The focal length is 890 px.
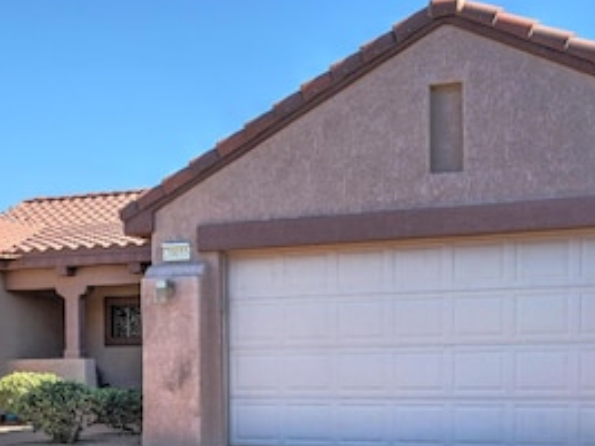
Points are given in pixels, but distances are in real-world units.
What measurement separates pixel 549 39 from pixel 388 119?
1.93m

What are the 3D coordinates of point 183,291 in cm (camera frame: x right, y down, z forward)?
(-146, 87, 1135)

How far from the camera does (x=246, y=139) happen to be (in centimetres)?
1139

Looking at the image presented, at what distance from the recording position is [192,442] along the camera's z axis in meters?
11.1

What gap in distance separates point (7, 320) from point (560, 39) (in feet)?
40.0

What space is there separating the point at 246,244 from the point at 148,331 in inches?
68.9

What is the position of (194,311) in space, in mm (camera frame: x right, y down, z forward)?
(-1310, 1122, 11245)

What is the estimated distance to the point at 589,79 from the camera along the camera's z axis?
10.2 m

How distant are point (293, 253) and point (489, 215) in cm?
248

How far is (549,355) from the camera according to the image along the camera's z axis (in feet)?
33.6

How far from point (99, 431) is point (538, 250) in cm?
767

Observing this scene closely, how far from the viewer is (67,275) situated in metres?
17.3

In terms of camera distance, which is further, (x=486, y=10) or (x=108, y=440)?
(x=108, y=440)

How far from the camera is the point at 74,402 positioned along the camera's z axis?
12.2 meters

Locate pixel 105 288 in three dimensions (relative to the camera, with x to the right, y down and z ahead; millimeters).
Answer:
(-3872, 1323, 17732)

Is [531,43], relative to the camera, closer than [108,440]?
Yes

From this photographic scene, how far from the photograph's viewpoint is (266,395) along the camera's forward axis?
11391 mm

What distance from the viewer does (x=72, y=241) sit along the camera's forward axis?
17.4 metres

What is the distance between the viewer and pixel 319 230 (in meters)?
11.0

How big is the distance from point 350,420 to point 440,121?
377 cm
